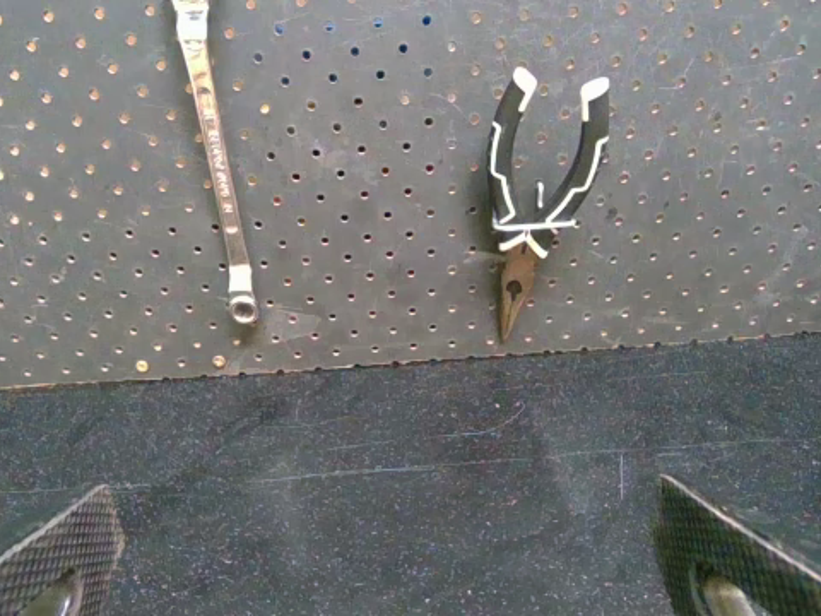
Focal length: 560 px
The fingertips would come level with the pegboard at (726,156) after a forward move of 27.6 centimetres.
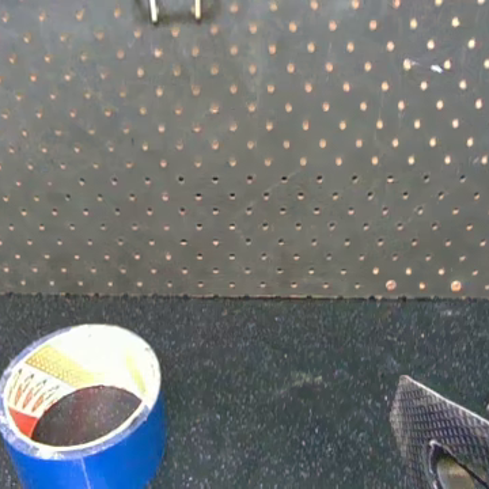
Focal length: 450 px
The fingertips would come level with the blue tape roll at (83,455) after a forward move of 5.8 centimetres.
